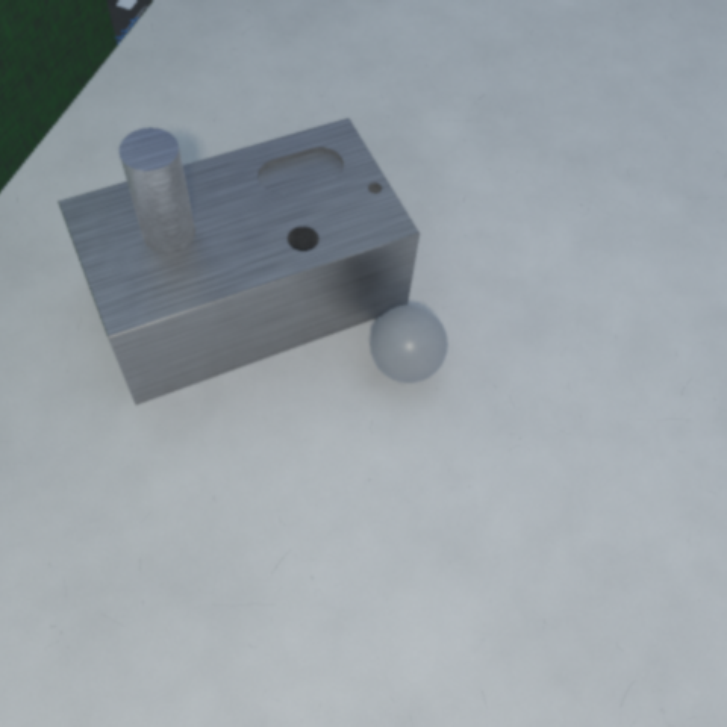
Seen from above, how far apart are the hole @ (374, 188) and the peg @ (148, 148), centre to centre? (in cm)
~11.1 cm

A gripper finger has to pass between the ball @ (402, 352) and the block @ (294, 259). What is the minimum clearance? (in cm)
~1.3 cm

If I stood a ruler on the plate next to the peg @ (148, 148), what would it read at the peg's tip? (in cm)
~5.9 cm

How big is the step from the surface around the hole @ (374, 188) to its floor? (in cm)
~0.4 cm

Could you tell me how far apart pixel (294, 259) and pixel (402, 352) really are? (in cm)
~7.3 cm

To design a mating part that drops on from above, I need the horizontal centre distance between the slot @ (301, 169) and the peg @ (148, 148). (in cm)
~8.0 cm

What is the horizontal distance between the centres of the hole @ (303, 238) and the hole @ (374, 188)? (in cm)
~5.2 cm

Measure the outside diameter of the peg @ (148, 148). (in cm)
~2.6 cm

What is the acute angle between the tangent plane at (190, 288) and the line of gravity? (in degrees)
~90 deg

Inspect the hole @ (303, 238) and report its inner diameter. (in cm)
~1.6 cm

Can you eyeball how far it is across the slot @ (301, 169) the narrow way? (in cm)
~2.5 cm

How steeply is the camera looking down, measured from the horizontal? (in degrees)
~60 deg

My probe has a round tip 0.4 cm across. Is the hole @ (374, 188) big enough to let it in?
yes

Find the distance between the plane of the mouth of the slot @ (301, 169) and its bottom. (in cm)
~0.4 cm

